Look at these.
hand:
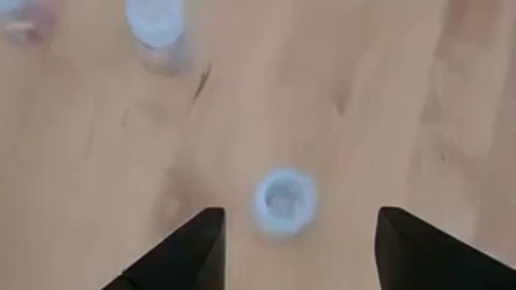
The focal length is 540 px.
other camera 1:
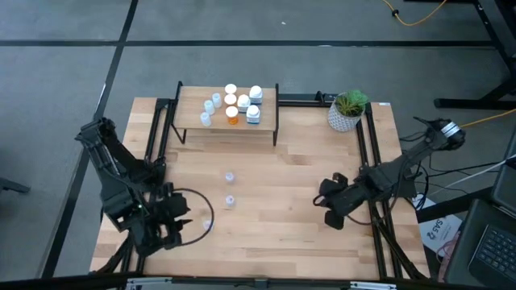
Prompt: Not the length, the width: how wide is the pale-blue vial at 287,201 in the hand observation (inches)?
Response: 1.3 inches

